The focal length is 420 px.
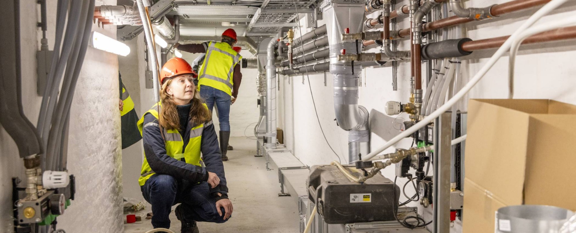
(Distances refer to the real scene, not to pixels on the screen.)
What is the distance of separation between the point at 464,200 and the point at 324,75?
8.65 feet

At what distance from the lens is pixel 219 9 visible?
4.10m

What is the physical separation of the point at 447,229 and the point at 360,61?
118 centimetres

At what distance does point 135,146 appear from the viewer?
124 inches

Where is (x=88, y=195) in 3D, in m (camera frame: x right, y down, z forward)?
(-0.79, 0.31, 1.67)

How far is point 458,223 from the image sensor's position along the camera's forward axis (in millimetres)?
1551

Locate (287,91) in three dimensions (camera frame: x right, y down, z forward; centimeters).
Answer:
(0, -33, 554)

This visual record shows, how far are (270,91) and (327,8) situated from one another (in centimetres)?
273

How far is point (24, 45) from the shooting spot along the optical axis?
116 centimetres

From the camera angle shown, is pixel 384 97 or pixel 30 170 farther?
pixel 384 97

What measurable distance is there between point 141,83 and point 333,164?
207cm

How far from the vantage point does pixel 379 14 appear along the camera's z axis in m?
2.16

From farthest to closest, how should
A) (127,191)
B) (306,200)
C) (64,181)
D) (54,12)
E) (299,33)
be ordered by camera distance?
1. (299,33)
2. (127,191)
3. (306,200)
4. (54,12)
5. (64,181)

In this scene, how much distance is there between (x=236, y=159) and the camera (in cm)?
532

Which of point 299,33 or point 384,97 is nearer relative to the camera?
point 384,97

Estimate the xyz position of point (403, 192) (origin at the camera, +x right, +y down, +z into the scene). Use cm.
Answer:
(44, 29, 161)

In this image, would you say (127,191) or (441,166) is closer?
(441,166)

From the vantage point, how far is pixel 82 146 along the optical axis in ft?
5.32

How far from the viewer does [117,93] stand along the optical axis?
7.01ft

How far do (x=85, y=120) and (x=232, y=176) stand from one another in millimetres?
2693

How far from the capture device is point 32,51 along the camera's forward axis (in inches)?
47.7

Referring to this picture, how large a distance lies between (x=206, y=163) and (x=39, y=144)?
1.23 meters

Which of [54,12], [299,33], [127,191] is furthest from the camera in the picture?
[299,33]
